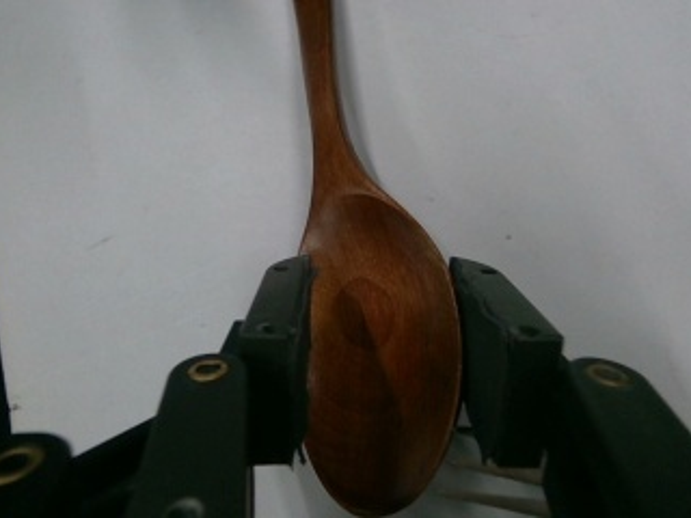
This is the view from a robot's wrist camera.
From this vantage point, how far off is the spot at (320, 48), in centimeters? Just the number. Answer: 13.5
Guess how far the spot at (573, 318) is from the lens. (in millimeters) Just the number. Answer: 113
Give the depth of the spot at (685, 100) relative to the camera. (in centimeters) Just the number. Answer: 13.1
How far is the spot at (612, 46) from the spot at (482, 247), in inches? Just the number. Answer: 3.0
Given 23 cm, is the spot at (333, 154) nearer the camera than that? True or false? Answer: true
